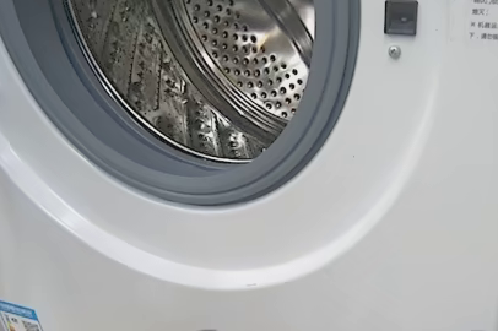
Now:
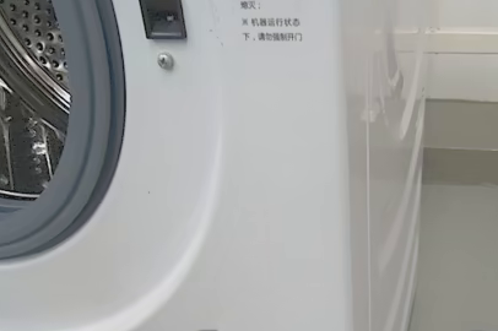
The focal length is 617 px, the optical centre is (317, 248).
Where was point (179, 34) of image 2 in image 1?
[410, 32]
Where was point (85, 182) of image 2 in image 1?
[302, 146]
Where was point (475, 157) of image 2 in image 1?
out of view
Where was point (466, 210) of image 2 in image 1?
out of view
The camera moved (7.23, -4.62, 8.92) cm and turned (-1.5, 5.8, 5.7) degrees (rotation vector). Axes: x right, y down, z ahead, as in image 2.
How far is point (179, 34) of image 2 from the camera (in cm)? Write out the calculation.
Match in image 1: (410, 32)
Lens distortion: small
Corrected for the turn = (410, 32) rotated by (1.5, -5.8, -5.7) degrees = (325, 10)
Shift in x = 325 - 179 = 146 px
Pixels from centre = 325 - 317 = 8 px
Depth = (focal length · move right - pixels from centre · move ahead) / shift = (617 · 7.23 - 8 · 8.92) / 146 = (4460.91 - 71.36) / 146 = 4389.55 / 146 = 30.1 cm
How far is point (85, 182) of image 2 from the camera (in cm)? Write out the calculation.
Match in image 1: (302, 146)
Lens distortion: small
Corrected for the turn = (302, 146) rotated by (1.5, -5.8, -5.7) degrees = (228, 134)
Shift in x = 228 - 85 = 143 px
Pixels from centre = 228 - 317 = -89 px
Depth = (focal length · move right - pixels from centre · move ahead) / shift = (617 · 7.23 - (-89) · 8.92) / 143 = (4460.91 - (-793.88)) / 143 = 5254.79 / 143 = 36.7 cm
